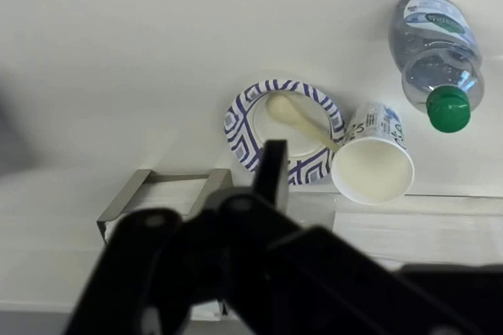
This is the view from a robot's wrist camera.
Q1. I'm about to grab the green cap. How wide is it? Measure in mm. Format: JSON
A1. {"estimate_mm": 31}

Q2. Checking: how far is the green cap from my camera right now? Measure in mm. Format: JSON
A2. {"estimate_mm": 361}

